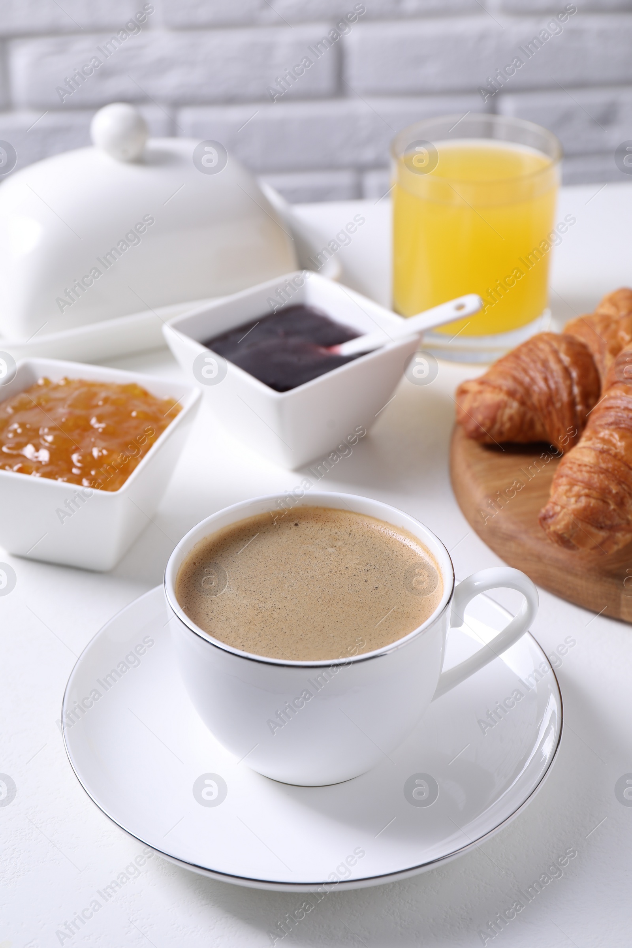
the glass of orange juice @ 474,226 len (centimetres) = 11
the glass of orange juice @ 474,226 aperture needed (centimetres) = 8
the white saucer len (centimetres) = 14
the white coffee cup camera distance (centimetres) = 41
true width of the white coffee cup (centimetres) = 8
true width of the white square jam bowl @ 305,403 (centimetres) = 9
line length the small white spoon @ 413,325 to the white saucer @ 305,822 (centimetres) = 23
